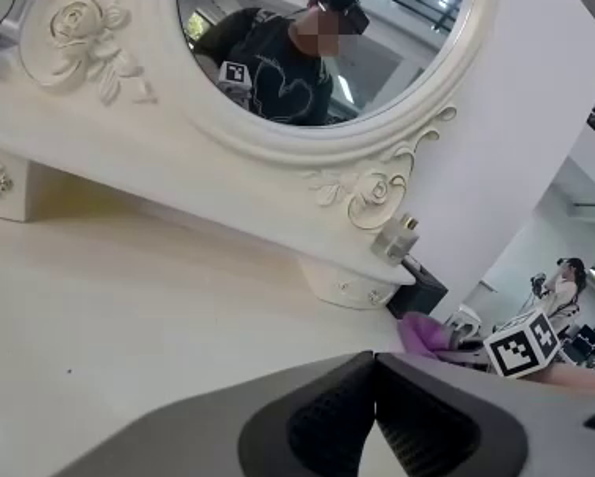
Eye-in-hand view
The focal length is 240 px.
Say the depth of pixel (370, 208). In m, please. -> 0.429
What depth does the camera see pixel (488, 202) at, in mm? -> 478
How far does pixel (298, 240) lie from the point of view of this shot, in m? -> 0.313
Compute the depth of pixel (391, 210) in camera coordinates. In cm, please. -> 43.9
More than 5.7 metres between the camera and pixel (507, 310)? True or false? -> False
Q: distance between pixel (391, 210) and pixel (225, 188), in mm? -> 300
